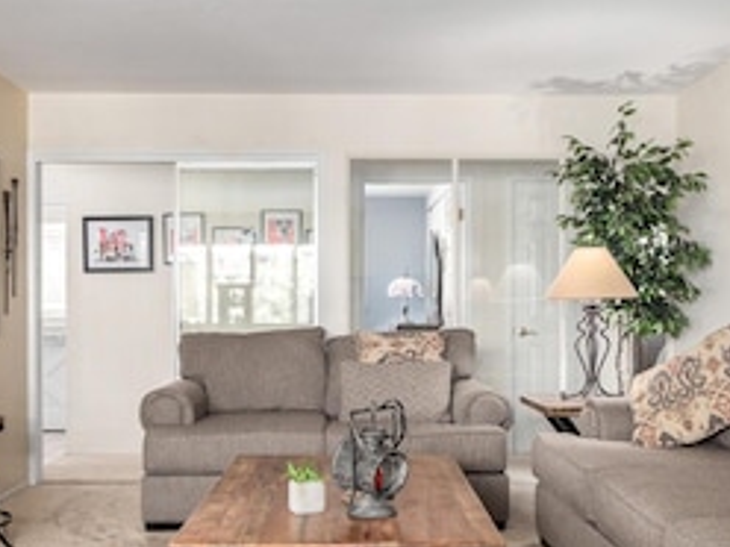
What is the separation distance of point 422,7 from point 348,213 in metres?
1.86

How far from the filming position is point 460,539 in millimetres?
2301

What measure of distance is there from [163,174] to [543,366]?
2995 millimetres

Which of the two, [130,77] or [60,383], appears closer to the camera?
[130,77]

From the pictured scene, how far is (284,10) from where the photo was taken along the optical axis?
3882 millimetres

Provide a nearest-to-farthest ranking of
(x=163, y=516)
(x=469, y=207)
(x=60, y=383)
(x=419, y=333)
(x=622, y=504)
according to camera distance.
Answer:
(x=622, y=504), (x=163, y=516), (x=419, y=333), (x=469, y=207), (x=60, y=383)

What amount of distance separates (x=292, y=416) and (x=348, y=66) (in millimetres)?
1936

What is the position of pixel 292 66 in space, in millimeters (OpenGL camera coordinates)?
(-402, 1137, -4830)

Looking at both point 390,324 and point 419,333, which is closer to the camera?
point 419,333

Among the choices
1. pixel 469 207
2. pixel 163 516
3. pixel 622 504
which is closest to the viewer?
pixel 622 504

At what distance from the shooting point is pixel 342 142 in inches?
217

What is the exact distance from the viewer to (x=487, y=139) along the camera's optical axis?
560 cm

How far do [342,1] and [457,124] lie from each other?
1.95m

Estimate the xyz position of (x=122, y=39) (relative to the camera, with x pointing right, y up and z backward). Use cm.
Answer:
(-119, 114, -428)

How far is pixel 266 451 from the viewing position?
416 cm

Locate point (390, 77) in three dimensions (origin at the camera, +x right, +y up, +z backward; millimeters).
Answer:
(139, 1132, -5115)

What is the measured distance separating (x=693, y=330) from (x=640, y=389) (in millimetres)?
1749

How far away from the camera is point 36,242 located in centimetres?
537

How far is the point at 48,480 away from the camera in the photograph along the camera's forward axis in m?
5.27

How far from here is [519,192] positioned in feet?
18.9

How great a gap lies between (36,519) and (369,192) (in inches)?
109

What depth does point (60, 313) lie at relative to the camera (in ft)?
22.5
